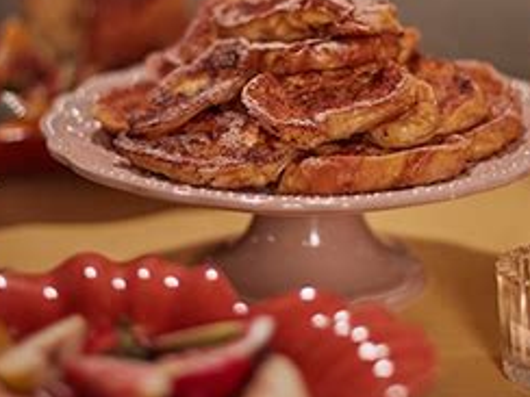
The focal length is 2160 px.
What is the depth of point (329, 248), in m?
1.210
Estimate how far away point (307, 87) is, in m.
1.173
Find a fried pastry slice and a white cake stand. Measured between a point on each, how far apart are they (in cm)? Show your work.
Fried pastry slice: pixel (374, 168), depth ≈ 113.3 cm
White cake stand: pixel (303, 220), depth ≈ 121.9 cm
Offset in the image plane ≈ 4.9 cm
Depth offset = 121.9 − 113.3 = 8.6 cm
Straight-line distance = √(offset in the image plane² + depth offset²) = √(4.9² + 8.6²) = 9.9 cm
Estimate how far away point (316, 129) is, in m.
1.137
